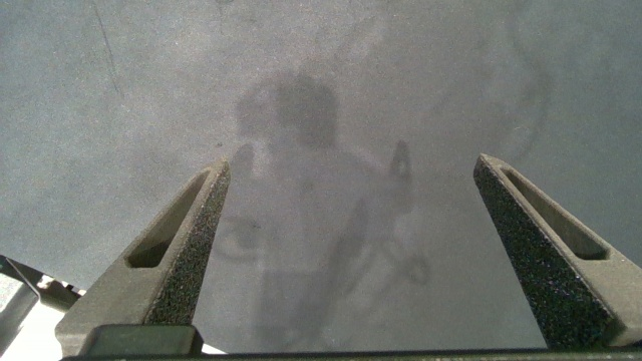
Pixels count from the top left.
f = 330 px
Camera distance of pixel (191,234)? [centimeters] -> 8.6 centimeters
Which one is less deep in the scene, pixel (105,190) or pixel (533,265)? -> Pixel (533,265)
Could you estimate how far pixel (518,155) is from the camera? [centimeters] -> 22.9 centimeters
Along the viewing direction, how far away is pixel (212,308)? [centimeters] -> 24.0 centimeters
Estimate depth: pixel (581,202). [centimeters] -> 24.3 centimeters
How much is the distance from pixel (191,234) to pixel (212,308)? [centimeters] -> 17.9 centimeters
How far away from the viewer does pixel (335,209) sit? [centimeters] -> 22.8 centimeters
